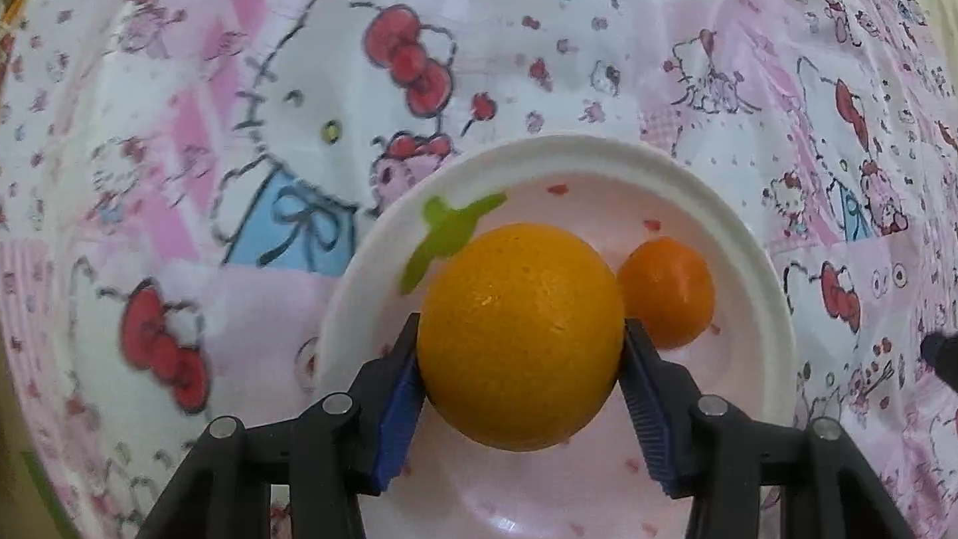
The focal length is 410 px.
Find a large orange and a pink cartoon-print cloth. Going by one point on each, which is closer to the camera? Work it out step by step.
Large orange: at (522, 316), depth ≈ 8.3 cm
Pink cartoon-print cloth: at (290, 6), depth ≈ 15.1 cm
Compare the depths: 8.3 < 15.1
Closer to the camera: large orange
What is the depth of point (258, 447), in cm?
6.1
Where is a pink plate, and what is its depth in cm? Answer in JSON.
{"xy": [559, 538], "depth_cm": 13.0}
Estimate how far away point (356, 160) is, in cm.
14.9
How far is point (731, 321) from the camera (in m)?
0.17
